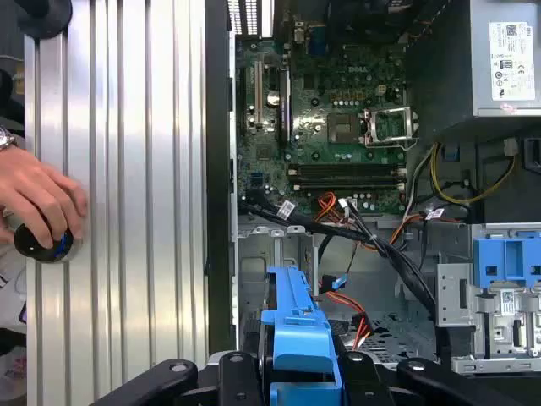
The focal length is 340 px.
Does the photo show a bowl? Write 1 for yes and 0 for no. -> 0
Tell me how far into the scene the slatted aluminium table at (128, 212) sits, measured from the camera. -> Estimated at 0.479 m.
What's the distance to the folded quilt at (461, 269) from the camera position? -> This photo doesn't show any folded quilt.
